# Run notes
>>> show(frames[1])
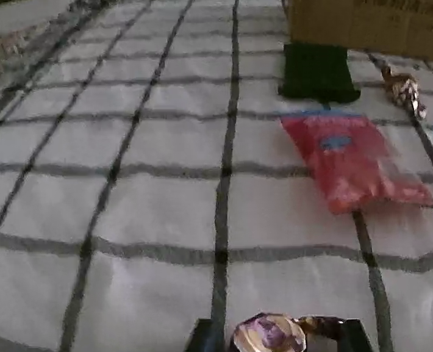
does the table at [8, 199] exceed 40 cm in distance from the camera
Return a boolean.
False

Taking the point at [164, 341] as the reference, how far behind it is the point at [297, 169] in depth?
Approximately 6.5 cm.

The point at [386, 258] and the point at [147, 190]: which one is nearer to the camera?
The point at [386, 258].

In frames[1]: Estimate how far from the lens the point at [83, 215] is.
Approximately 17.1 cm.

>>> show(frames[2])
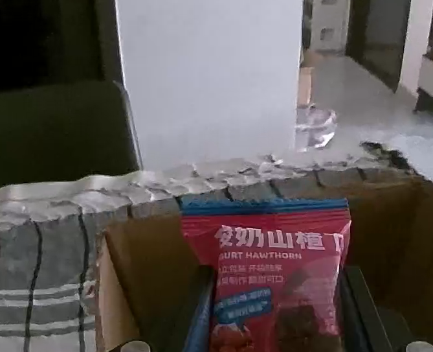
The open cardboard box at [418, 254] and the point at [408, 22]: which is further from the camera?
The point at [408, 22].

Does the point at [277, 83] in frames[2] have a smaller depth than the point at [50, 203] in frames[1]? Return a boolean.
False

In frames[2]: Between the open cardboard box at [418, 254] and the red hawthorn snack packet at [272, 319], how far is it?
Approximately 22.7 cm.

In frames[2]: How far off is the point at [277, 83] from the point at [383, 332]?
Approximately 132.8 cm.

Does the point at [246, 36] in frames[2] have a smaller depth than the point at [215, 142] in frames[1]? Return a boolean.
False

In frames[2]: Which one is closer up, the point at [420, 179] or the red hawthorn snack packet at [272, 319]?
The red hawthorn snack packet at [272, 319].

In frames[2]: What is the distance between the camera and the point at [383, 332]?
Approximately 8.1 cm.

